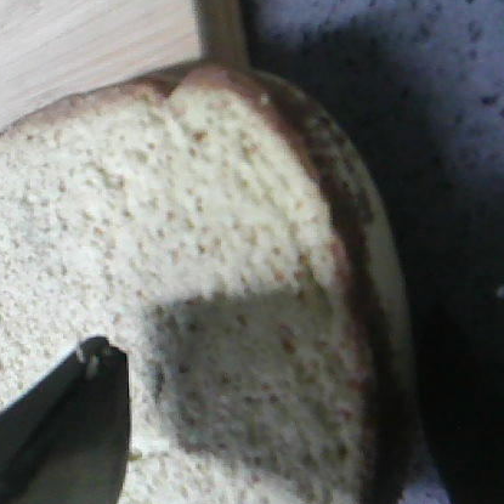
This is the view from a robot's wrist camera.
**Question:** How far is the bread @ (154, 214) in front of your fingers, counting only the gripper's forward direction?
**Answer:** The bread @ (154, 214): 1.8 centimeters.

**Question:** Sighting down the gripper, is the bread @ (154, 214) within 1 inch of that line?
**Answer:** no

